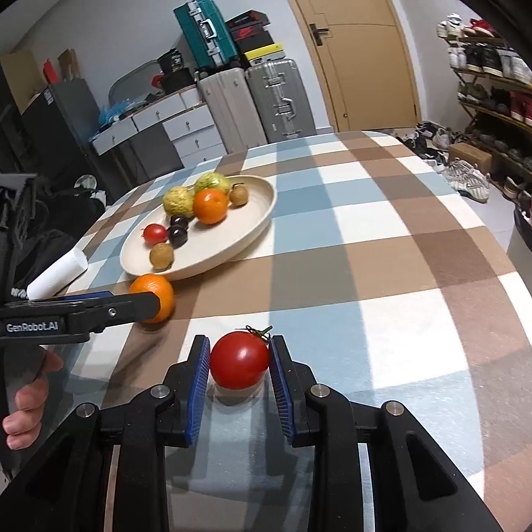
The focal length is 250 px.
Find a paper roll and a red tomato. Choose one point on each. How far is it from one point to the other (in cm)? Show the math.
Paper roll: pixel (59, 274), depth ~ 34.0 cm
Red tomato: pixel (239, 360), depth ~ 11.1 cm
Offset in the image plane ~ 30.1 cm
Depth offset = 34.0 - 11.1 = 22.9 cm
Straight-line distance = sqrt(offset in the image plane**2 + depth offset**2) = sqrt(30.1**2 + 22.9**2) = 37.8 cm
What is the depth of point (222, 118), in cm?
150.6
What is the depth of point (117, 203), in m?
0.608
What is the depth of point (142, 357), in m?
0.190
